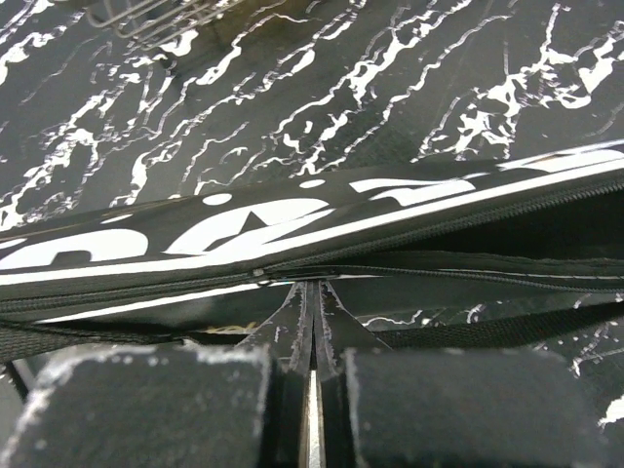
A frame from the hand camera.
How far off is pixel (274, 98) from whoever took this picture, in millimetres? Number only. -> 349
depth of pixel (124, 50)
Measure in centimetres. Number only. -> 39.1
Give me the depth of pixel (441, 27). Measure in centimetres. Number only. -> 32.8
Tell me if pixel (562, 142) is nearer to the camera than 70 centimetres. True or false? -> True
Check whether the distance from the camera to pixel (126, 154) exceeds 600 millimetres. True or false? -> False
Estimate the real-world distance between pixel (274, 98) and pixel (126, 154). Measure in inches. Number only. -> 6.2
